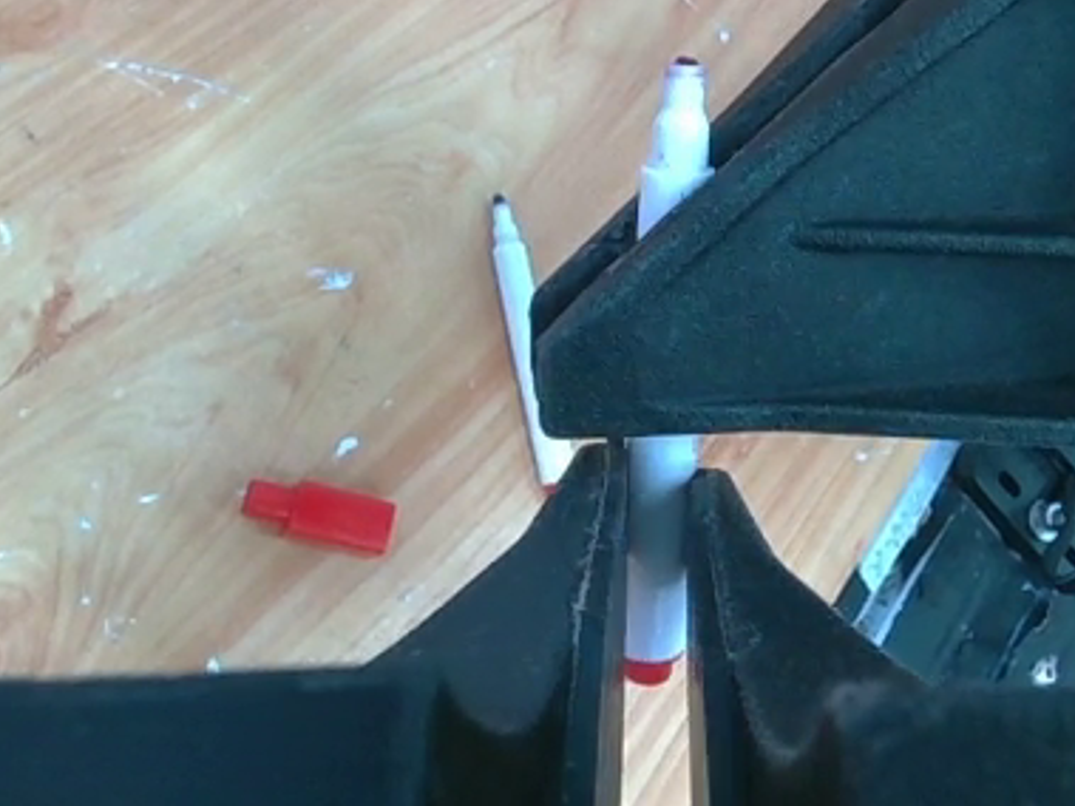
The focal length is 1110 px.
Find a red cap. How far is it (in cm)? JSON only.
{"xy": [316, 512], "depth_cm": 25.6}
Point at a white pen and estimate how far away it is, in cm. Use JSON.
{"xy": [662, 461], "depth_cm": 13.7}
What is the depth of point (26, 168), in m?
0.253
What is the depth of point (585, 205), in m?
0.327
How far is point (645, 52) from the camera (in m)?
0.353
